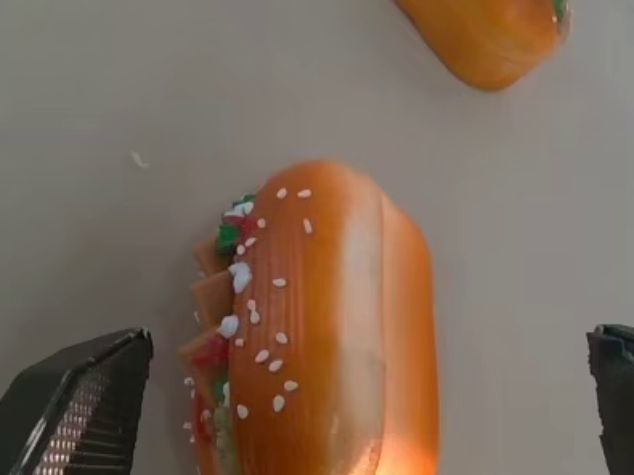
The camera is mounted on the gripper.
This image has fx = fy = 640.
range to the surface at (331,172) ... 14.2 cm
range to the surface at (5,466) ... 6.0 cm
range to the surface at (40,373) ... 7.2 cm
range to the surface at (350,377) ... 11.7 cm
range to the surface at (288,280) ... 12.5 cm
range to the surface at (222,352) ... 12.4 cm
